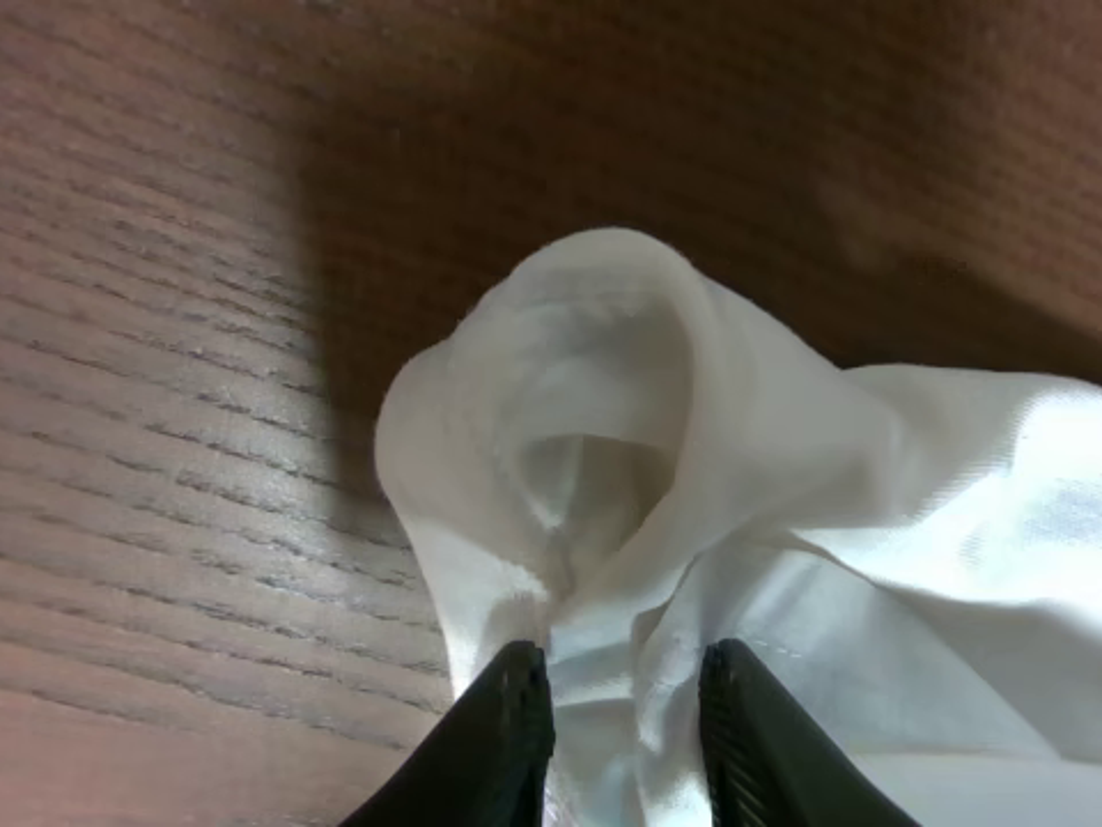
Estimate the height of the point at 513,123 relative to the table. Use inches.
0.0 inches
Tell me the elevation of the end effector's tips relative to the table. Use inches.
1.0 inches
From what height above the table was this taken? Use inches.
4.0 inches
